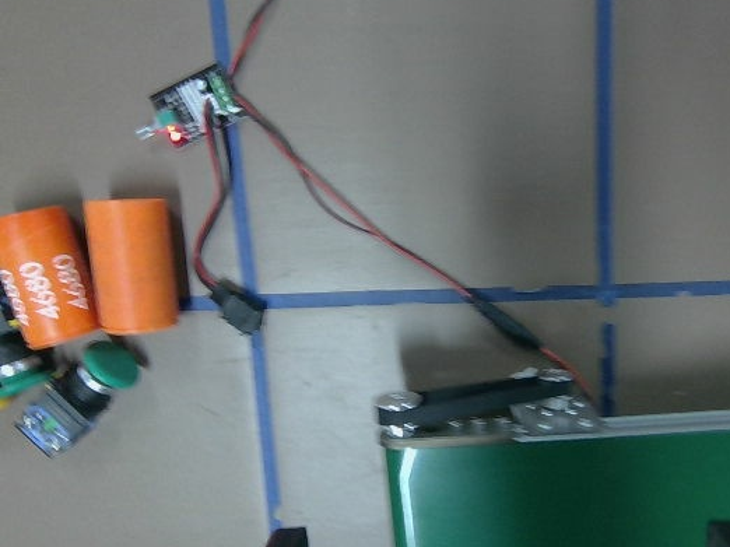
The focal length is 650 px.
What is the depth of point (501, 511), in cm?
38.8
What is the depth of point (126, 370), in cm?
43.0
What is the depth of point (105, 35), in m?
0.402
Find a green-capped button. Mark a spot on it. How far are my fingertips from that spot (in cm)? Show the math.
Where the fingertips would meet: pixel (501, 538), depth ≈ 16.0 cm
Green-capped button: pixel (106, 360), depth ≈ 42.3 cm
Forward = object depth - fingertip depth = 42.3 - 16.0 = 26.3 cm
Right of the fingertips ≈ -23.7 cm
Down from the fingertips ≈ -2.2 cm
Straight-line distance = sqrt(forward^2 + right^2 + down^2) = sqrt(26.3^2 + (-23.7)^2 + (-2.2)^2) = 35.5 cm
